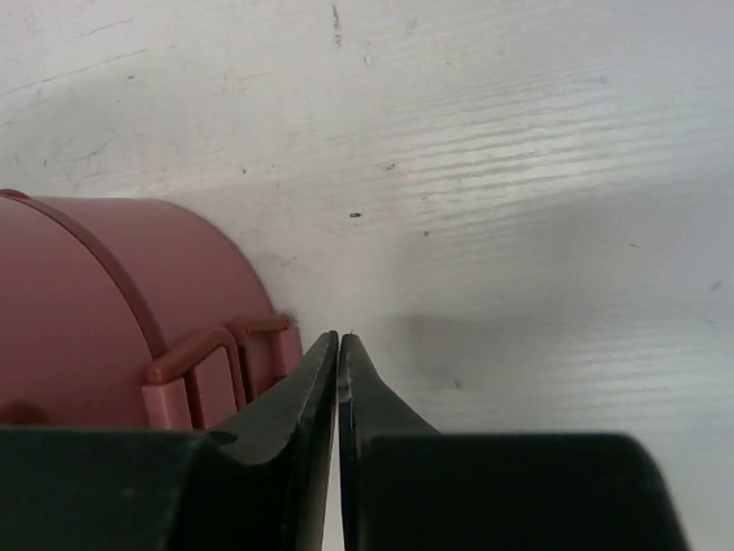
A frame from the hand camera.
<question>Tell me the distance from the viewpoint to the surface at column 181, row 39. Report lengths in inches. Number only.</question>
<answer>8.3</answer>
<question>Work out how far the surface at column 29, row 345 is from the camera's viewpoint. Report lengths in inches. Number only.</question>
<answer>4.3</answer>
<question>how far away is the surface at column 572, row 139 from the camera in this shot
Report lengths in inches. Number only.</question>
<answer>6.5</answer>
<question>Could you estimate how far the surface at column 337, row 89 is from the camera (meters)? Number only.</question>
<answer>0.190</answer>
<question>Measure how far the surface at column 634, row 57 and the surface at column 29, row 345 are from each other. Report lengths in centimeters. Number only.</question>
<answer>18.3</answer>
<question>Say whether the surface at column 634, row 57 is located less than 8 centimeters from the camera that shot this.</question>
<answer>no</answer>
